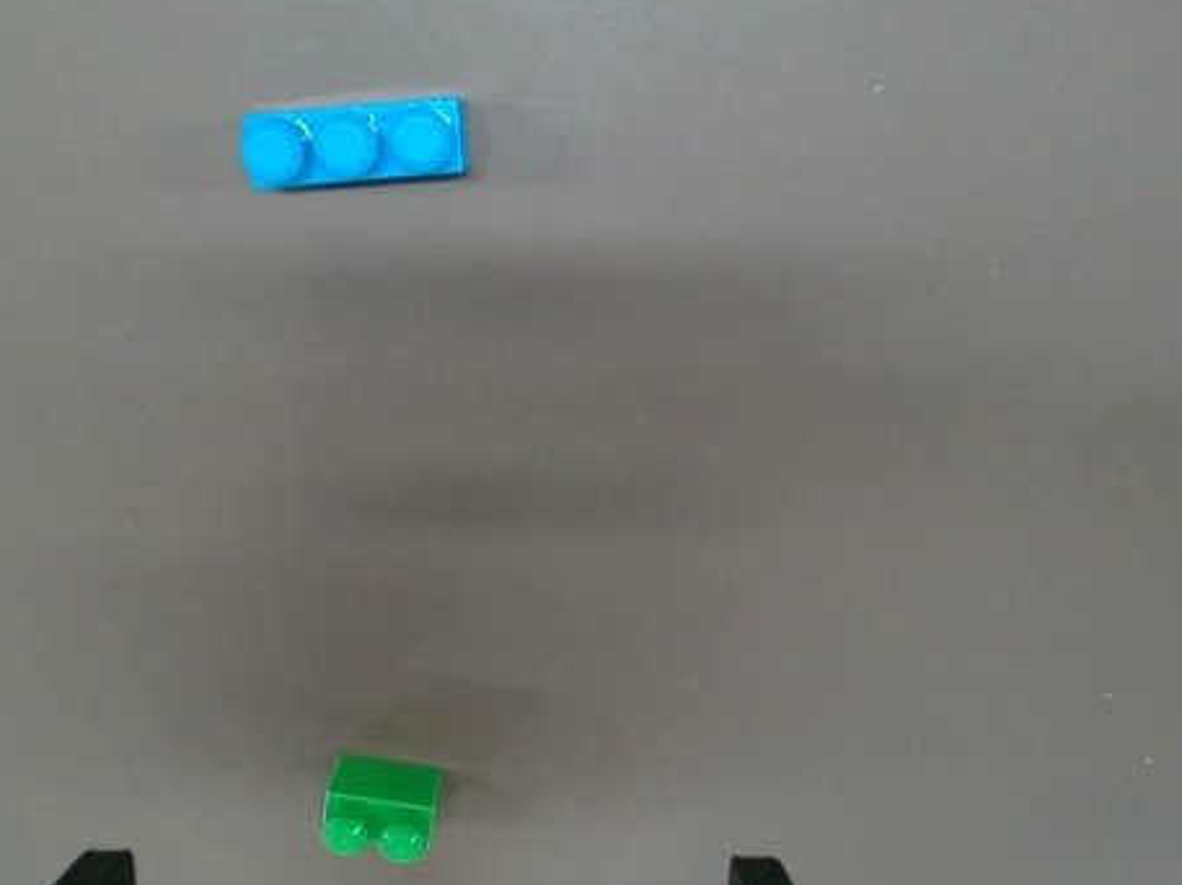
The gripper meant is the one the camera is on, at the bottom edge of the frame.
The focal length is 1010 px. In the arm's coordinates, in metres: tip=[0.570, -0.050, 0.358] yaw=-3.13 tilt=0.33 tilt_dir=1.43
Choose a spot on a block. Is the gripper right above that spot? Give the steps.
Block: at (363, 143)
Going straight down, the gripper lands at: (513, 328)
Offset right in the image ~ -0.060 m
Offset up in the image ~ 0.092 m
Image right, in the arm's axes = (cos(yaw), sin(yaw)) = (cos(-3.13), sin(-3.13)) = (-1.000, -0.012)
Image up, in the arm's axes = (-sin(yaw), cos(yaw)) = (0.012, -1.000)
Move = offset right * image right + offset up * image up = -0.060 * (-1.000, -0.012) + 0.092 * (0.012, -1.000) = (0.061, -0.091) m
Goal = tip + move = (0.570, -0.050) + (0.061, -0.091) = (0.631, -0.141) m
Length of the move = sqrt(0.061**2 + (-0.091)**2) = 0.110 m
Lined up (within 0.02 m)? 0.110 >= 0.02, so no
